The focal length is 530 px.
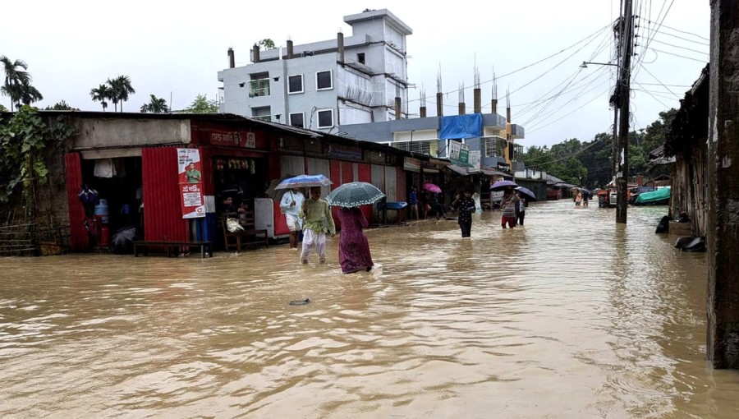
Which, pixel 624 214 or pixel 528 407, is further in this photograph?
pixel 624 214

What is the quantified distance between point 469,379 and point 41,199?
565 inches

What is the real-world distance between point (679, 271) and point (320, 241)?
250 inches

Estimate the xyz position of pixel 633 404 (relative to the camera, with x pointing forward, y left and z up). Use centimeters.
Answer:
(347, -173, -128)

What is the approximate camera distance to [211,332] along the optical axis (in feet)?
18.5

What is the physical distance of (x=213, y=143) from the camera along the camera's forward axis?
44.6 feet

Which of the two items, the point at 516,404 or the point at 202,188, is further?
the point at 202,188

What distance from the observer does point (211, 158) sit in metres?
13.5

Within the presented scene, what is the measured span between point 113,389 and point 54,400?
388 mm

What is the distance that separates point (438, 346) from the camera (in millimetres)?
4848

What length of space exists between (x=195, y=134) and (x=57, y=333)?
8.11 metres

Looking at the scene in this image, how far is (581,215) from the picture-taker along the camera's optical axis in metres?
28.2

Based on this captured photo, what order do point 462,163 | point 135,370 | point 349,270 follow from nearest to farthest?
point 135,370 → point 349,270 → point 462,163

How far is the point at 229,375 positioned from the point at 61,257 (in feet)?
37.2

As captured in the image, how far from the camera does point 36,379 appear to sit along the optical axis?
4301mm

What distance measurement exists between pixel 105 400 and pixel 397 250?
9.75 meters

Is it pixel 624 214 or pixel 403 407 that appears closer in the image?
pixel 403 407

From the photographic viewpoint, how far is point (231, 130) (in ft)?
46.5

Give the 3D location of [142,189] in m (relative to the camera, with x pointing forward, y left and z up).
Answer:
(13.95, 5.97, 0.53)

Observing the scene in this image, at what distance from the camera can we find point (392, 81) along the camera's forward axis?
2165 inches

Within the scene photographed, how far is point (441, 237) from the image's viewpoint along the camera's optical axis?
17016 millimetres

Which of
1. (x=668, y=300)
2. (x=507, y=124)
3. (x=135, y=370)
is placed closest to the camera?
(x=135, y=370)

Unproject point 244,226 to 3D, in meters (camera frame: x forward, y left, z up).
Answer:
(14.74, 3.48, -0.47)
